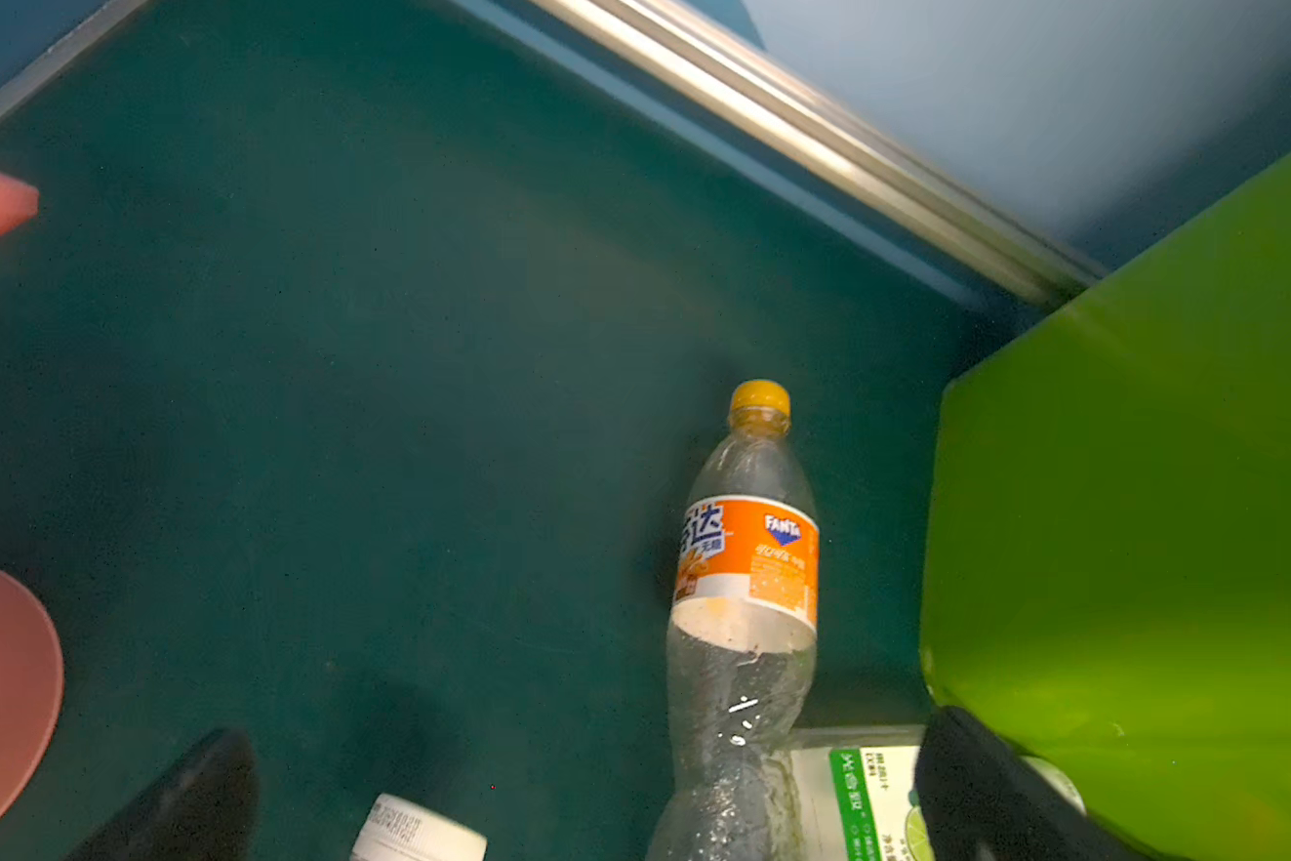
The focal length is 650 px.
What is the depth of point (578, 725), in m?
0.276
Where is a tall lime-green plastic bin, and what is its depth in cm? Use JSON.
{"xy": [1224, 604], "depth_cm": 23.2}
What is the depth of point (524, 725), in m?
0.268
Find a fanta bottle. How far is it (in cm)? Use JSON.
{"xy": [742, 625], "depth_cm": 26.4}
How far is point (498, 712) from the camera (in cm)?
26.7
